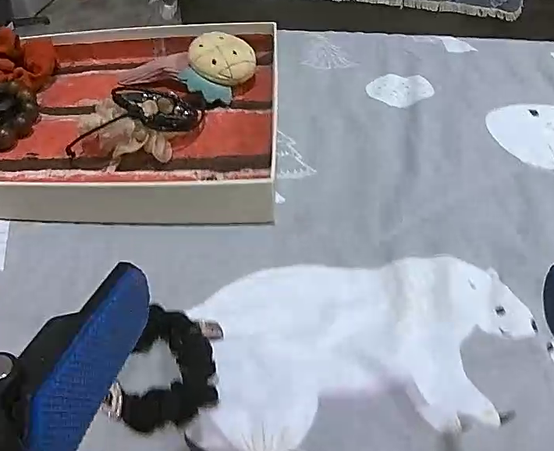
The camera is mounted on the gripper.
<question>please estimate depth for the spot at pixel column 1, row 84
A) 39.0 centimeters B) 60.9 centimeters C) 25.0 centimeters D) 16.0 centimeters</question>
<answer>A</answer>
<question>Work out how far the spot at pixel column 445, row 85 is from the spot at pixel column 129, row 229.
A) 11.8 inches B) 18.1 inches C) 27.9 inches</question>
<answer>A</answer>
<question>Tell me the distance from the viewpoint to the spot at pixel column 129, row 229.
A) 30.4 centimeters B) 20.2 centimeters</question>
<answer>A</answer>
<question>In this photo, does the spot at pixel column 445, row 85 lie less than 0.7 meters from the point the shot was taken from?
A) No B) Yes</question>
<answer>B</answer>
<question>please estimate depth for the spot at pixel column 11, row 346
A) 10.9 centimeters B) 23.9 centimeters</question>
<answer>B</answer>
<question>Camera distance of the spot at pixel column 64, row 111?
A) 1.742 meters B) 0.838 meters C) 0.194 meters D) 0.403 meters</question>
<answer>D</answer>
